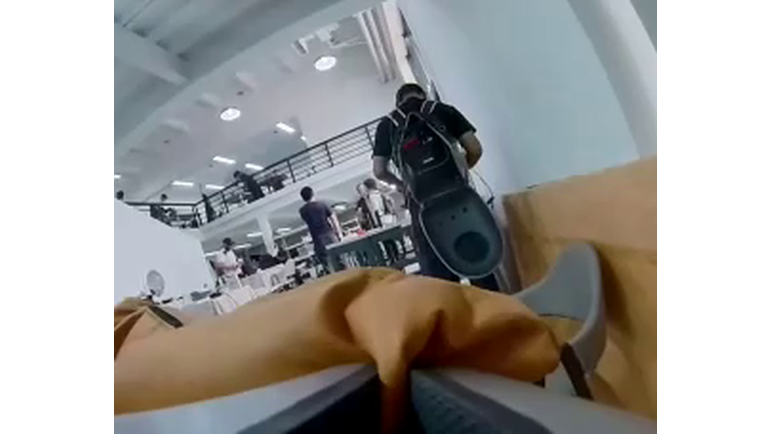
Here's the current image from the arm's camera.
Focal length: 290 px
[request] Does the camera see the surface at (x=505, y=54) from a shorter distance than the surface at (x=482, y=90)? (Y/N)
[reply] Y
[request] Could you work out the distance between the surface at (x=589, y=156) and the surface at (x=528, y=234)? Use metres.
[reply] Around 0.71m, point to point.
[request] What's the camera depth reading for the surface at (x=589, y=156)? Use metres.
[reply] Estimated at 0.76m.
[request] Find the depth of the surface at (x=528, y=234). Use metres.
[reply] Around 1.40m.
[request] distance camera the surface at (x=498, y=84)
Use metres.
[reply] It's 1.27m away.
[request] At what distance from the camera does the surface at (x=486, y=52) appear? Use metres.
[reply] Depth: 1.24m.
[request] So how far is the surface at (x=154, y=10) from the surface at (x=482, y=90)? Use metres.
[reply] That's roughly 2.19m.
